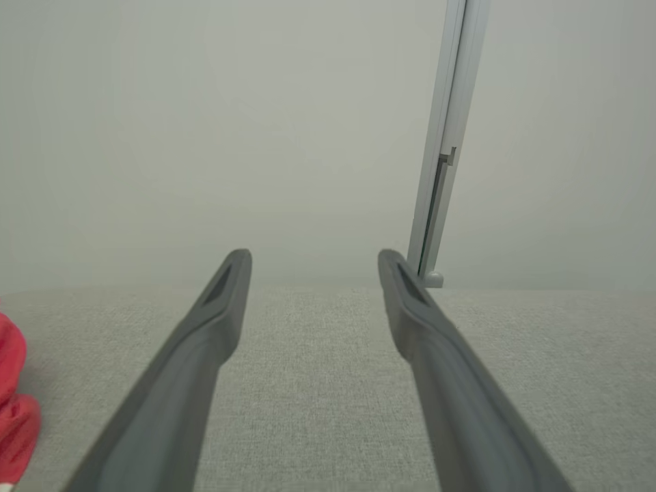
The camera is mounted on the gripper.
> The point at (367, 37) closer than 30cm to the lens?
No
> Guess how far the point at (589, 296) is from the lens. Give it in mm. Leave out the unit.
427
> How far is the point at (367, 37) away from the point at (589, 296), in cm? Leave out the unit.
50
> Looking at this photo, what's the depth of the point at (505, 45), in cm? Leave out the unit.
55
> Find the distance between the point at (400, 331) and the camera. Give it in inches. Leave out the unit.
3
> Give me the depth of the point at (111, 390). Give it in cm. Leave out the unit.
25
